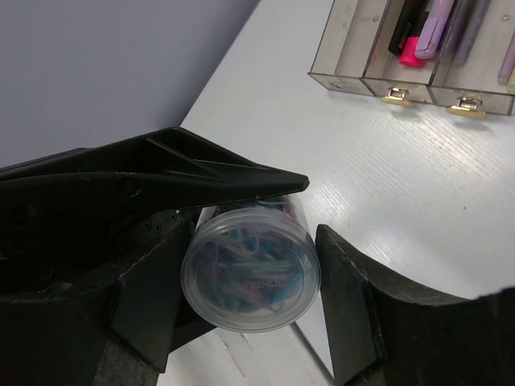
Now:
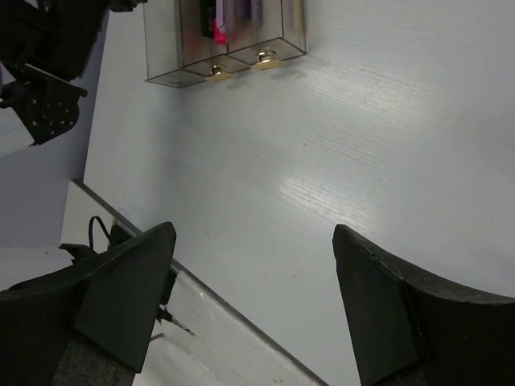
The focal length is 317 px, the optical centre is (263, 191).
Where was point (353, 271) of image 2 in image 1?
on the gripper
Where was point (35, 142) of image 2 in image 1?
moved
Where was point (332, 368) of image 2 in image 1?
out of view
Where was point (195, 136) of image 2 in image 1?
[328, 145]
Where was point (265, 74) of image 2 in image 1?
[447, 117]
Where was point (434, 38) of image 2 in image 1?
out of view
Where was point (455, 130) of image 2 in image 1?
out of view
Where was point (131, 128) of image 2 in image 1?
[253, 108]
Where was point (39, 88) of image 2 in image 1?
moved
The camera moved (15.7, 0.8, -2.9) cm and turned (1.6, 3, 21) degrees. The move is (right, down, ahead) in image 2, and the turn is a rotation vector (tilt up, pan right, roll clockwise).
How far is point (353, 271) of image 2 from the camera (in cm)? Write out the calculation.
Match in image 1: it moves with the camera, so can't triangulate
Estimated depth ≈ 11.4 cm
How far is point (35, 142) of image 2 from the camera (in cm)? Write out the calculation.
Match in image 1: it moved, so can't triangulate
Estimated depth ≈ 37.5 cm
